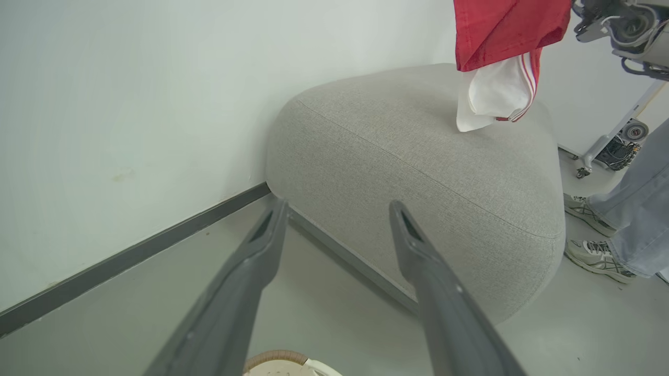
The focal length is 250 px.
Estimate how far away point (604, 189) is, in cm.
131.9
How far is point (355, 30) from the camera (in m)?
0.616
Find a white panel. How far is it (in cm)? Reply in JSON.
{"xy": [496, 91], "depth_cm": 37.4}
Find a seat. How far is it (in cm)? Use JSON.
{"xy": [417, 157], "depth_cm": 40.4}
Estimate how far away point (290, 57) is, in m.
0.517
